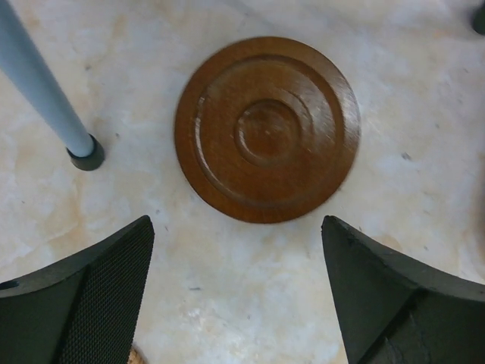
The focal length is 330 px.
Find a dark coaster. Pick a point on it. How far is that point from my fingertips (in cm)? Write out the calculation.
Where the fingertips would meet: at (237, 224), depth ≈ 14.9 cm
Dark coaster: at (266, 132), depth ≈ 19.6 cm
Forward = object depth - fingertip depth = 19.6 - 14.9 = 4.7 cm
Right of the fingertips ≈ 1.7 cm
Down from the fingertips ≈ -4.9 cm
Straight-line distance = √(forward² + right² + down²) = √(4.7² + 1.7² + (-4.9)²) = 7.0 cm
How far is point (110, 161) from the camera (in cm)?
21.0
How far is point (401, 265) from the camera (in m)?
0.09
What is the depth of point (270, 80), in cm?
19.1
